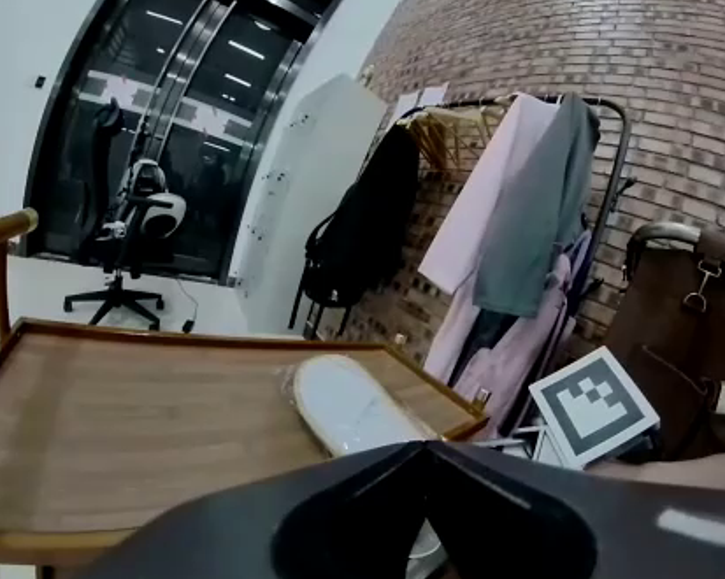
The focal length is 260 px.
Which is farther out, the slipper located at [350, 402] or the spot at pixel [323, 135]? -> spot at pixel [323, 135]
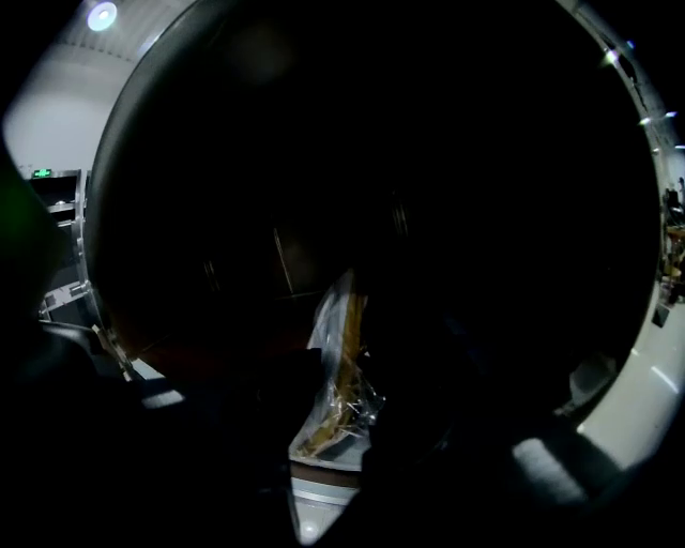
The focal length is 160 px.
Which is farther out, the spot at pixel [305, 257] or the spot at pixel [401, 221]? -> spot at pixel [305, 257]
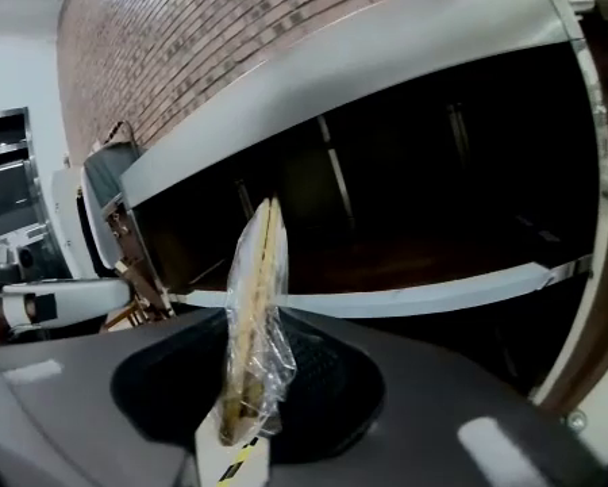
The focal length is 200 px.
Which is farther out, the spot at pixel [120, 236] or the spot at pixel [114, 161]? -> spot at pixel [114, 161]
